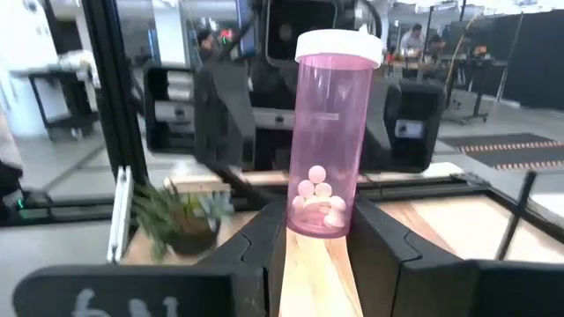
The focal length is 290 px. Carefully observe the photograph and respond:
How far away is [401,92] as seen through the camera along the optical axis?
0.575 ft

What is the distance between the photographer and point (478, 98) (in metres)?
4.443

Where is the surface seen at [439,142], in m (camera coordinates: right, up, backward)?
(1.944, 0.231, -3.606)

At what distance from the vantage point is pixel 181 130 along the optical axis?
0.183m

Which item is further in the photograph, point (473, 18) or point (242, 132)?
point (473, 18)

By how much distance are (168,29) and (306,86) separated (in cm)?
443.4

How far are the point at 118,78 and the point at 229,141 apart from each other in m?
0.392

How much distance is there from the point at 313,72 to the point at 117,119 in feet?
1.541

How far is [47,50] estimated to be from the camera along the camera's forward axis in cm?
348.5

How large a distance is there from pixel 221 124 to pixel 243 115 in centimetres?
2.9

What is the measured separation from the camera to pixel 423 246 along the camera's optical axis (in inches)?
2.63

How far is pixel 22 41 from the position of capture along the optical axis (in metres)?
3.362

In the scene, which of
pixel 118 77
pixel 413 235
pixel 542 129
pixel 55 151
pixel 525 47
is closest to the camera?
pixel 413 235

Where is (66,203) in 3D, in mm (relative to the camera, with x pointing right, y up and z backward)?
(-429, -85, -555)

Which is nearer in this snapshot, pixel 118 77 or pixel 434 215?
pixel 118 77

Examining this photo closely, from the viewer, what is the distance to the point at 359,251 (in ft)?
0.286

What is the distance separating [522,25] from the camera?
446.9 centimetres
